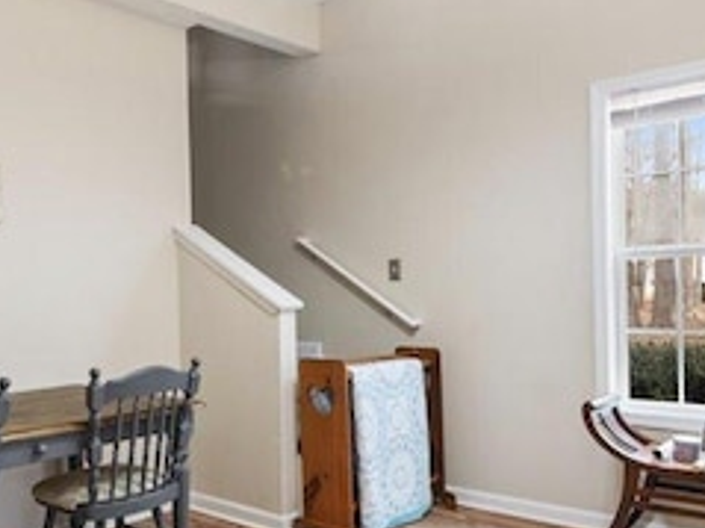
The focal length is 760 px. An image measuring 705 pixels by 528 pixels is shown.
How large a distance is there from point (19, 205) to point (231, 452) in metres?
1.61

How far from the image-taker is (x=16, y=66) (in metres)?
3.24

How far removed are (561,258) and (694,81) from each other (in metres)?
0.89

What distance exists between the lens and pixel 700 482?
3222mm

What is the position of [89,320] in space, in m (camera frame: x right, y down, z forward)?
(-1.30, 0.28, 3.53)

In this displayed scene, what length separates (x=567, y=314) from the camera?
383cm

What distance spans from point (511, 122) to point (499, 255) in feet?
2.12

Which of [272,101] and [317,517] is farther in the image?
[272,101]

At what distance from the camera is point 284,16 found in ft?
14.6

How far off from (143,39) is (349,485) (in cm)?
247

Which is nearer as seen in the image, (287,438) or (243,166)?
(287,438)

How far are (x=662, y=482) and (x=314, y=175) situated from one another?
2.50 m

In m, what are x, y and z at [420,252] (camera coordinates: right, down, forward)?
(0.31, -0.04, 4.26)

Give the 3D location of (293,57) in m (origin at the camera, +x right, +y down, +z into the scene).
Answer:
(-0.42, -1.25, 4.81)

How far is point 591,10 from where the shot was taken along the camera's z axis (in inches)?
152

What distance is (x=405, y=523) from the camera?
12.2 feet

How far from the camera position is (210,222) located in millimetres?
5395

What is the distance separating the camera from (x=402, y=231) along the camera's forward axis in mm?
4333

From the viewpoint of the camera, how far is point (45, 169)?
3349 mm

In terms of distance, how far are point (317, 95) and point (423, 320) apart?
1517mm

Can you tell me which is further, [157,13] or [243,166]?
[243,166]
